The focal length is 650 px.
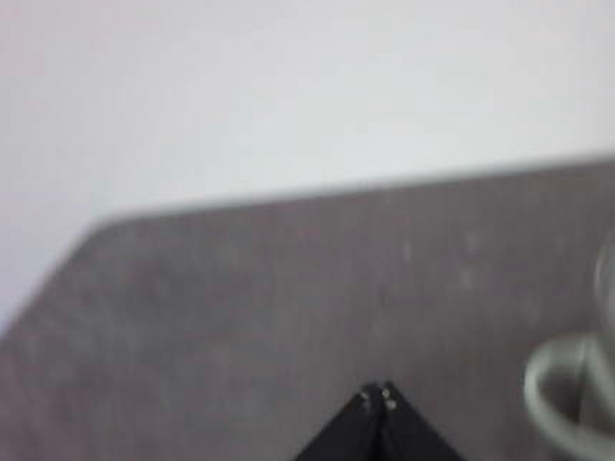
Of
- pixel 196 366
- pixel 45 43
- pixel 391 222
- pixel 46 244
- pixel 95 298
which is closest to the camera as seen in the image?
pixel 196 366

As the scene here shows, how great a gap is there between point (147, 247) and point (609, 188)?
51.9 cm

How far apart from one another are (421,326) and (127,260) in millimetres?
357

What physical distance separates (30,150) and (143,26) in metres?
0.20

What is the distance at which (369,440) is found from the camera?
0.10m

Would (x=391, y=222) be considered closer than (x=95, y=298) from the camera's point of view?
No

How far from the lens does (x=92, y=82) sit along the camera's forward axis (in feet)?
2.58

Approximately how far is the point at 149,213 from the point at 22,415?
15.06 inches

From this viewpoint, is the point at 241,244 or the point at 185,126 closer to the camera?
the point at 241,244

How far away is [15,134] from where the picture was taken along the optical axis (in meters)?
0.81

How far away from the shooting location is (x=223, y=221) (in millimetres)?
794

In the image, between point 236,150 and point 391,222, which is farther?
point 236,150

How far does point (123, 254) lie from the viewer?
2.458 feet

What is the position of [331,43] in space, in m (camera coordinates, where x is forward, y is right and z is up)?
(0.763, 0.029, 0.212)

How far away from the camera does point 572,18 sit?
0.74 meters

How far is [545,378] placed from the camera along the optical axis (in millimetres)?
259

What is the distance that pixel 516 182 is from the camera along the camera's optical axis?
761 mm

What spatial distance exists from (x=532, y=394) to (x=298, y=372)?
0.877 ft

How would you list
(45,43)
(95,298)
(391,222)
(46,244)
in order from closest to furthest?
(95,298)
(391,222)
(45,43)
(46,244)

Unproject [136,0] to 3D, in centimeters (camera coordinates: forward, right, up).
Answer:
(74.9, -18.2, 24.6)

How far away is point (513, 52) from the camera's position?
0.76 metres

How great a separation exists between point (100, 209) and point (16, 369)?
0.32 meters

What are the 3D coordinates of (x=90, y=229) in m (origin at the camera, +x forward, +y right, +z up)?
(0.837, -0.263, 0.000)
